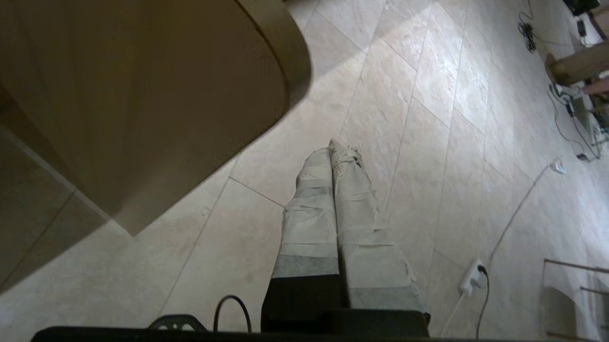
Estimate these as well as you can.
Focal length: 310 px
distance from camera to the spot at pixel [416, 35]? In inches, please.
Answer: I'd say 66.4 inches.
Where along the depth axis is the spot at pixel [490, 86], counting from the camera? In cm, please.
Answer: Its depth is about 193.0 centimetres.
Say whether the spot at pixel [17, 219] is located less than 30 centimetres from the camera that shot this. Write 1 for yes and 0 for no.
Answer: 0
